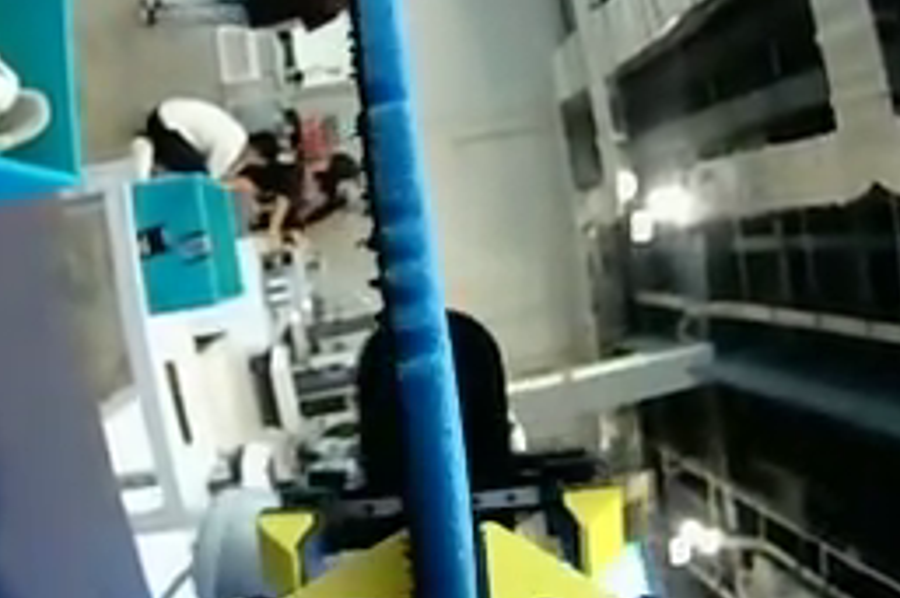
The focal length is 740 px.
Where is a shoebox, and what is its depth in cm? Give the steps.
Position in the image: (187, 225)
Edges: (180, 175), (197, 311)
Size in pixels = sqrt((197 - 180)**2 + (311 - 175)**2) = 137 px
Real size ~ 28.9 cm
Depth = focal length * real size / size in pixels = 740 * 28.9 / 137 = 156.1 cm
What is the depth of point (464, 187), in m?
8.817
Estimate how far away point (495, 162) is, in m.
8.889
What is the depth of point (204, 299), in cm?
150.6
